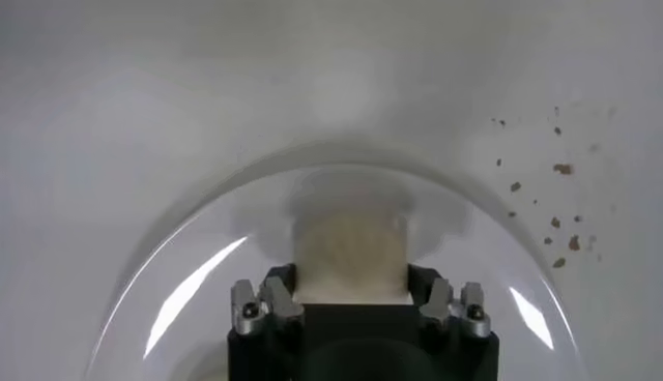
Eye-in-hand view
**How far is it from the surface at (x=167, y=130) over to the surface at (x=319, y=188)? A rough figure will do.**
The distance is about 0.12 m.

**From the camera, how far is the surface at (x=322, y=30)? A rough figure will do.**
The depth is 0.26 m.

**Where along the depth axis is the surface at (x=368, y=68), counting from the camera? A rough figure will do.**
Its depth is about 0.26 m.

**What is the depth value of the surface at (x=396, y=38)? A rough figure will do.**
That's 0.26 m.

**Range to the surface at (x=319, y=188)? A rough figure will do.**
It's roughly 0.23 m from the lens.

**please estimate depth for the surface at (x=167, y=130)
A rough figure will do.**
About 0.25 m from the camera.

**Straight-line distance, the surface at (x=368, y=68) to the surface at (x=602, y=234)? A rough figure will do.**
About 0.22 m.

